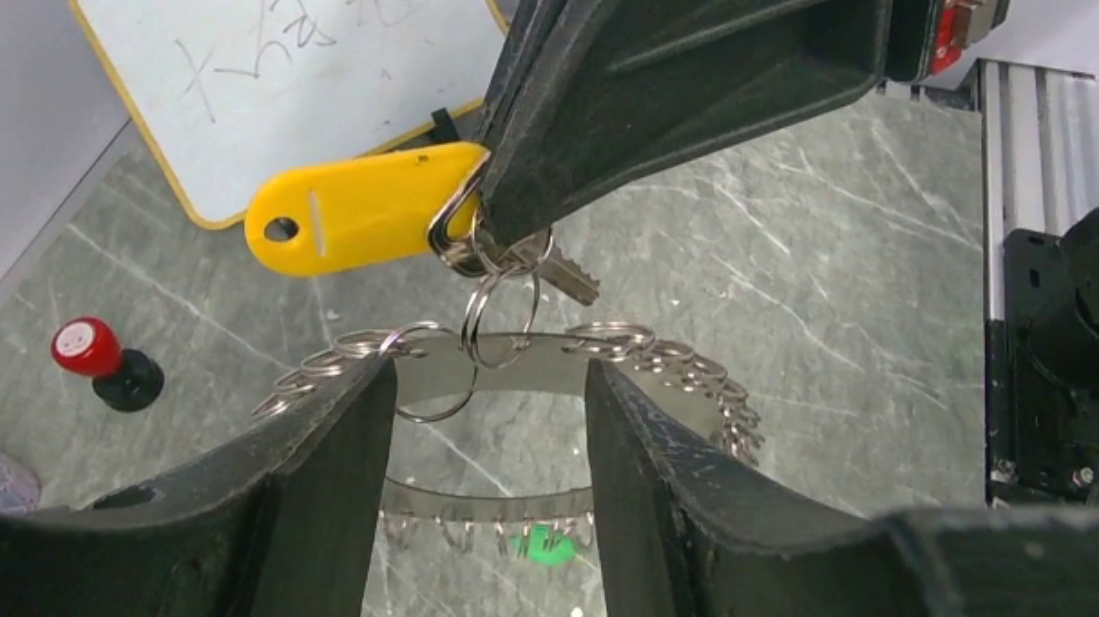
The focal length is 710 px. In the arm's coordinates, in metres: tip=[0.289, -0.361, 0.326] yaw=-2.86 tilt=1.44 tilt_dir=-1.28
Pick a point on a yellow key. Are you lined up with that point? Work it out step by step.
Yellow key: pixel (366, 210)
Spot straight below the gripper: (557, 613)
Gap right in the picture ≈ -0.026 m
Gap up in the picture ≈ 0.015 m
Picture right, in the arm's axes = (cos(yaw), sin(yaw)) = (cos(-2.86), sin(-2.86)) = (-0.961, -0.278)
Picture up, in the arm's axes = (-sin(yaw), cos(yaw)) = (0.278, -0.961)
Move = gap right × picture right + gap up × picture up = -0.026 × (-0.961, -0.278) + 0.015 × (0.278, -0.961) = (0.029, -0.007) m
Target = tip + move = (0.289, -0.361) + (0.029, -0.007) = (0.318, -0.368) m
Distance to move = √(0.029² + (-0.007)²) = 0.030 m
Lined up (within 0.02 m)? 0.030 ≥ 0.02, so no
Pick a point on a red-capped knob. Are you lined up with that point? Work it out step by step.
Red-capped knob: pixel (95, 353)
Spot straight below the gripper: (557, 613)
Gap right in the picture ≈ -0.283 m
Gap up in the picture ≈ 0.136 m
Picture right, in the arm's axes = (cos(yaw), sin(yaw)) = (cos(-2.86), sin(-2.86)) = (-0.961, -0.278)
Picture up, in the arm's axes = (-sin(yaw), cos(yaw)) = (0.278, -0.961)
Move = gap right × picture right + gap up × picture up = -0.283 × (-0.961, -0.278) + 0.136 × (0.278, -0.961) = (0.310, -0.052) m
Target = tip + move = (0.289, -0.361) + (0.310, -0.052) = (0.599, -0.413) m
Distance to move = √(0.310² + (-0.052)²) = 0.314 m
Lined up (within 0.02 m)? 0.314 ≥ 0.02, so no
